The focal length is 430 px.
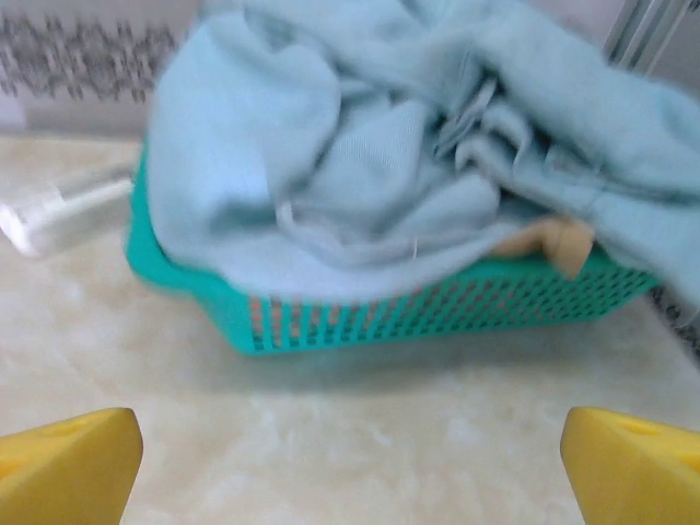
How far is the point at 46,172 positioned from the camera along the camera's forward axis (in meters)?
0.391

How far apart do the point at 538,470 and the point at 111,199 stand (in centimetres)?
35.1

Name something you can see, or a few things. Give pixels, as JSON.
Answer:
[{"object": "teal mesh basket", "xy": [439, 312]}]

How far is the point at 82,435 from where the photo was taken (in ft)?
0.248

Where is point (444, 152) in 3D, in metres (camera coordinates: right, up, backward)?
(0.052, 0.063, -0.236)

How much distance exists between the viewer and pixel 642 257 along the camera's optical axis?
19.6cm

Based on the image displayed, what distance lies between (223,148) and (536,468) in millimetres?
239

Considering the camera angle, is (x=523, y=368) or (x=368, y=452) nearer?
(x=368, y=452)

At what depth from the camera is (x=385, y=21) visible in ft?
0.897

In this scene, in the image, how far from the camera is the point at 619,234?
0.200 m

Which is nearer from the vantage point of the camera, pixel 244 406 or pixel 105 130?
pixel 244 406

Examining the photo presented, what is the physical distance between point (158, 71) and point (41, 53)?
0.333 ft

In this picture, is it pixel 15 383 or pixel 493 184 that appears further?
pixel 15 383

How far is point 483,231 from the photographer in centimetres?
20.3

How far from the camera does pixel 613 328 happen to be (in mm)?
324

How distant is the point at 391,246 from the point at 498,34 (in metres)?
0.145

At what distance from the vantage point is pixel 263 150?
199 mm

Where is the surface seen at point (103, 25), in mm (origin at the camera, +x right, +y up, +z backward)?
(-222, 218, -383)
